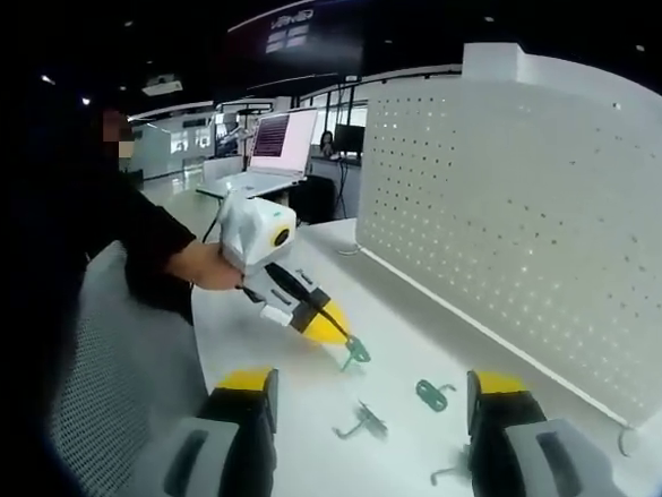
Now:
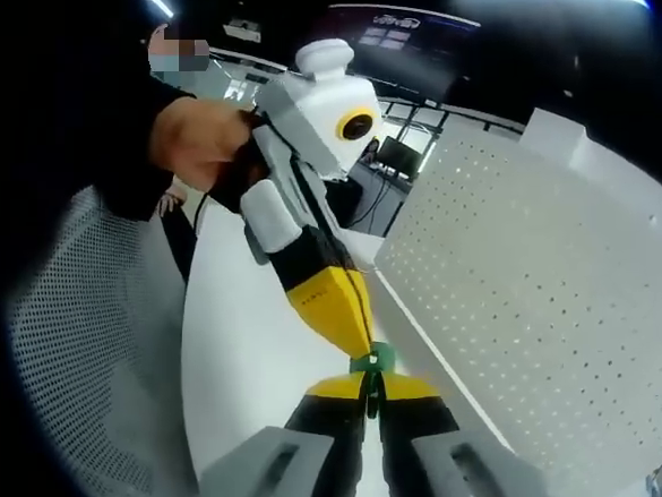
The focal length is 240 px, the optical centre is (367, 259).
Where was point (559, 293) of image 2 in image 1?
[548, 208]
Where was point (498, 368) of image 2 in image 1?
[517, 301]
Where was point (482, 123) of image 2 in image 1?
[421, 76]
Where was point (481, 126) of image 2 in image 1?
[422, 78]
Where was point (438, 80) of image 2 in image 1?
[350, 56]
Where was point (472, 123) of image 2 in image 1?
[412, 80]
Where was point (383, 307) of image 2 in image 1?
[384, 281]
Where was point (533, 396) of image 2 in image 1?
[562, 316]
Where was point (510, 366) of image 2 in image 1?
[528, 294]
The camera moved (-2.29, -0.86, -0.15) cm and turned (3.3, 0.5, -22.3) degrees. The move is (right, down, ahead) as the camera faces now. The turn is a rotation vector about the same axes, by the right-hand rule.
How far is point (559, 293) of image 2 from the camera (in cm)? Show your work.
Match in image 1: (548, 208)
Lens distortion: too large to triangulate
Depth: about 23.3 cm
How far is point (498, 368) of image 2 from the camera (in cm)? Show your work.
Match in image 1: (517, 301)
Lens distortion: too large to triangulate
Depth: about 28.6 cm
